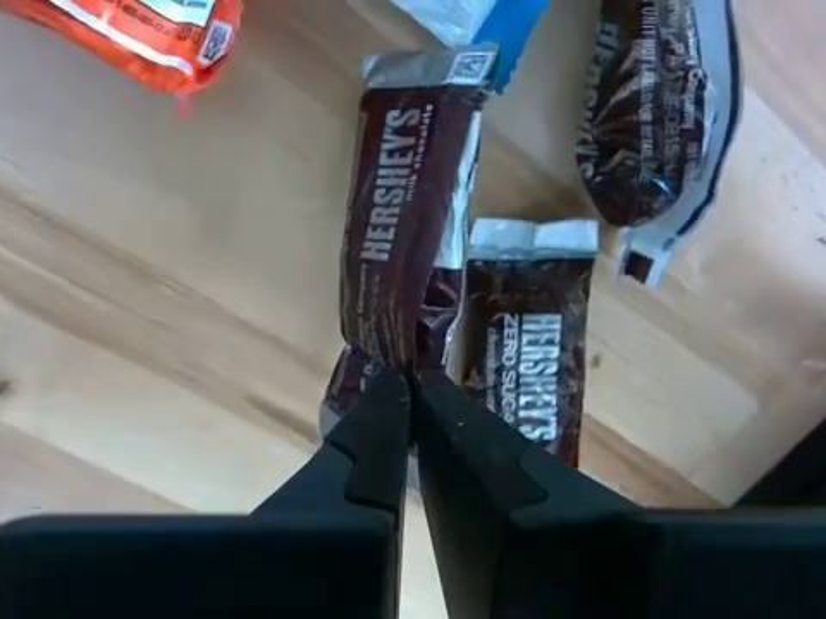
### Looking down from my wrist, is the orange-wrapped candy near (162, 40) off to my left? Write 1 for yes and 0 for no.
1

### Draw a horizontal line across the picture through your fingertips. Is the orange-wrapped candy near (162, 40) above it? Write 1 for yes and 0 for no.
1

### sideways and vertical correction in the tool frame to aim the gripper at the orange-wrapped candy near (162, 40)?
left 4.8 cm / up 6.5 cm

